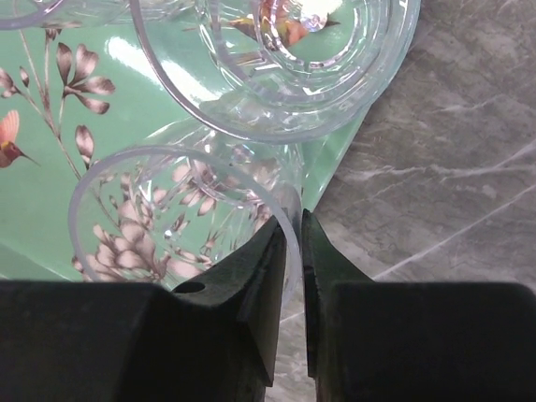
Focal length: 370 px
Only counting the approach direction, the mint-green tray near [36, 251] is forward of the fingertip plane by 4.9 cm.
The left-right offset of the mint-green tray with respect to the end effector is 20.0 cm to the left.
